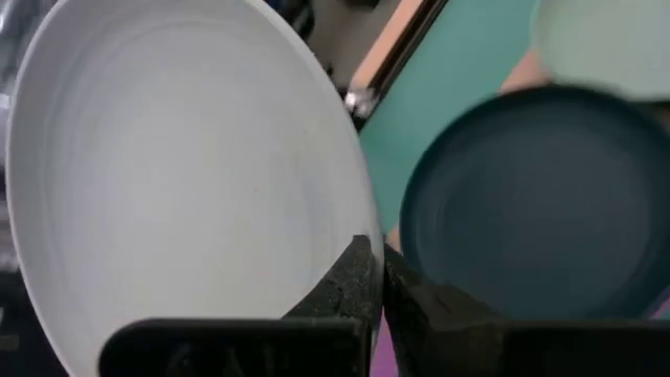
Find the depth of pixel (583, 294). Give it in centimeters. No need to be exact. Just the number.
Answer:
21
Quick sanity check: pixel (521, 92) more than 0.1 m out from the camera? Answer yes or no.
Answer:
Yes
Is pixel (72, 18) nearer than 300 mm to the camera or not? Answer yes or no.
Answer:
Yes
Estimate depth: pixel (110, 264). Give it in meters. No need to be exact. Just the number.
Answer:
0.16
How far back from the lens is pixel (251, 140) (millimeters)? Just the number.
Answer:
132
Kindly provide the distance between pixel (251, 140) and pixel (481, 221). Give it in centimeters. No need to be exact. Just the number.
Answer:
23
